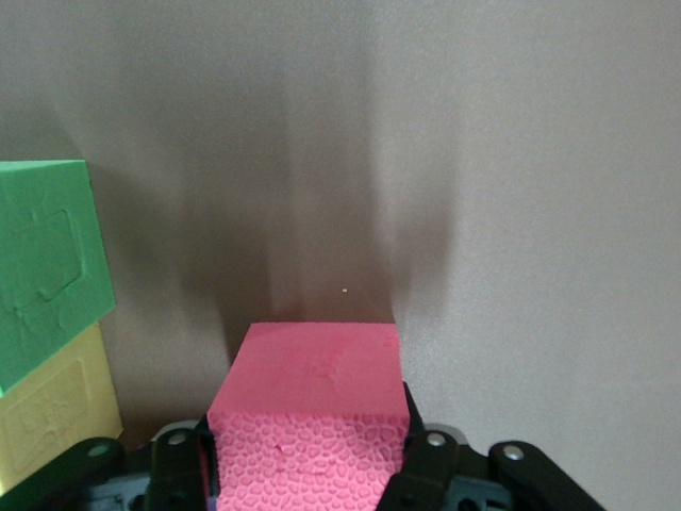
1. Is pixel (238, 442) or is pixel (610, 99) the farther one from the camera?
Pixel (610, 99).
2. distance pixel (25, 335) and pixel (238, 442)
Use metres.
Approx. 0.07 m.
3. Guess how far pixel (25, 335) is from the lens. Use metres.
Approx. 0.12 m.
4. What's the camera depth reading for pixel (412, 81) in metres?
Approx. 0.14 m.
